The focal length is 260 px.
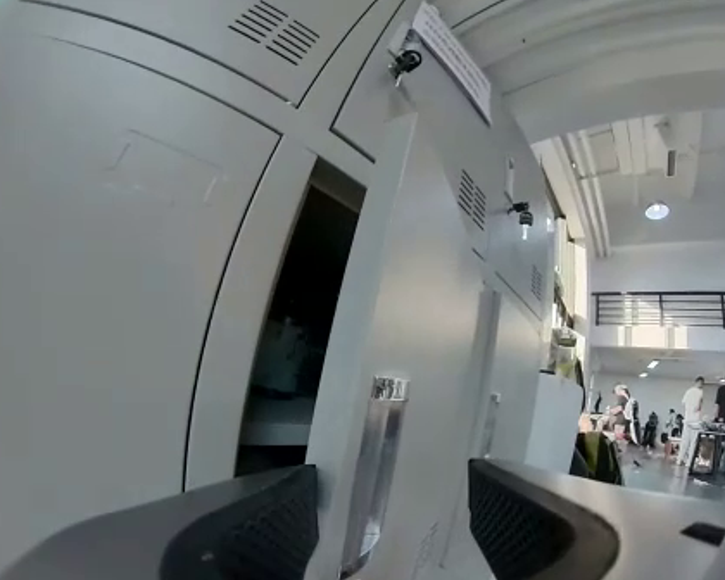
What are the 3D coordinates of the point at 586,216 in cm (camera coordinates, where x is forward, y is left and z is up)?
(436.9, -456.8, 175.8)

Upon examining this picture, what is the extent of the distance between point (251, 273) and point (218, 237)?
0.094 ft

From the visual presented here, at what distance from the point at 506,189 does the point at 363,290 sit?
0.447 metres

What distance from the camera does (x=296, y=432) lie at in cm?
21.3

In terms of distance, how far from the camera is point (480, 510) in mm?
61

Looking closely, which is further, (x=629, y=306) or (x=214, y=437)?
(x=629, y=306)

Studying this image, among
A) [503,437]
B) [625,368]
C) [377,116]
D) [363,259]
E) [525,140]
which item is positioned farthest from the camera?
[625,368]

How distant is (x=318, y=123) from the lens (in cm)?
19.7

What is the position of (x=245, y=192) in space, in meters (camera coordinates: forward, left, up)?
(0.159, 0.073, 0.062)

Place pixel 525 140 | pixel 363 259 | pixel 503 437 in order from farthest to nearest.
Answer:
pixel 525 140 → pixel 503 437 → pixel 363 259

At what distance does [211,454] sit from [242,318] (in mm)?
84

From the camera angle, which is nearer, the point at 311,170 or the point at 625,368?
the point at 311,170

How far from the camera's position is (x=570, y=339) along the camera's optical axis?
751mm

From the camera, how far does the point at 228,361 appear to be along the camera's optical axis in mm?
141

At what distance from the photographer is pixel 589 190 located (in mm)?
3813

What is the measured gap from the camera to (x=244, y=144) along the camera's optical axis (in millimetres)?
160

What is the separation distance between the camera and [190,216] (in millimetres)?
138

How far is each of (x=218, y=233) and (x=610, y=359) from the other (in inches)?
279.31

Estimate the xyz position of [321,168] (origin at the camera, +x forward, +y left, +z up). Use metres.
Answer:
(0.205, 0.033, 0.097)

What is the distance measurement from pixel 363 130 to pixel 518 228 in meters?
0.363

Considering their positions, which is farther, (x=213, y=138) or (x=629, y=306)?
(x=629, y=306)

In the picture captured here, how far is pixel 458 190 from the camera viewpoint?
313mm

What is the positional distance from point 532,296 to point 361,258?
50.0cm
